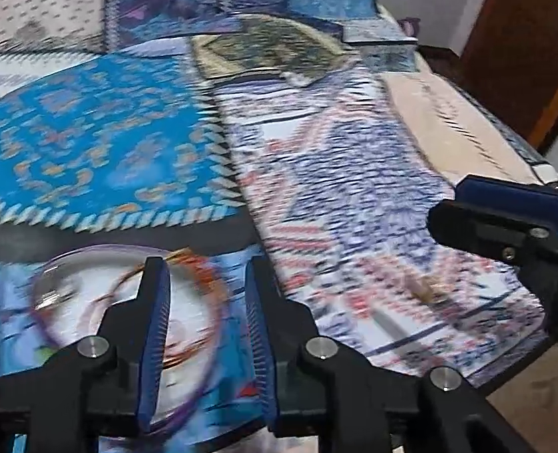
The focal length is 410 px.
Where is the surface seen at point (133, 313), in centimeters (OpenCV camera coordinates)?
(-3.4, 2.1, 9.2)

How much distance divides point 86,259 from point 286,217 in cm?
13.0

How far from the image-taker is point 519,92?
5.544 ft

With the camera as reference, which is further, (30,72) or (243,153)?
(30,72)

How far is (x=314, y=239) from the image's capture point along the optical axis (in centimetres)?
24.3

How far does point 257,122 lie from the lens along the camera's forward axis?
0.341 m

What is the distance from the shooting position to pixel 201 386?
0.174 m

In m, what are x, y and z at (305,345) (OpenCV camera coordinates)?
(0.006, 0.025, 0.083)

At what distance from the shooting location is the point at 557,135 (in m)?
1.145

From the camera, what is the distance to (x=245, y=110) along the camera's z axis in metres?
0.343

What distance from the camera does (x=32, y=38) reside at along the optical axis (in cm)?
42.9

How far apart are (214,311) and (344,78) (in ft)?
0.863

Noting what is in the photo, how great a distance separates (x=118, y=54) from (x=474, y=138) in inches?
15.85

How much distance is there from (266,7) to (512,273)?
1.955 ft

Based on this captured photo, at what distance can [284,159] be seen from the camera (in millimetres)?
308

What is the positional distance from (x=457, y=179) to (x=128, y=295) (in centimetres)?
26.9

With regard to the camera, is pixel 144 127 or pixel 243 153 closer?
pixel 144 127

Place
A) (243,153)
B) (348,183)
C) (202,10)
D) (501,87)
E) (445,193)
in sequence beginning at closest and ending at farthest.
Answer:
1. (348,183)
2. (445,193)
3. (243,153)
4. (202,10)
5. (501,87)

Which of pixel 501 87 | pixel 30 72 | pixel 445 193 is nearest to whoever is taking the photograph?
pixel 445 193

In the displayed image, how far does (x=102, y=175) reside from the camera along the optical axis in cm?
27.0

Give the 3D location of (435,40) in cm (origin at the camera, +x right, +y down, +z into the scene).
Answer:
(94.7, -102.0, 207.5)

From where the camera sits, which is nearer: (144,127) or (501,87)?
(144,127)

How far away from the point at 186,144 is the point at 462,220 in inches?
8.59
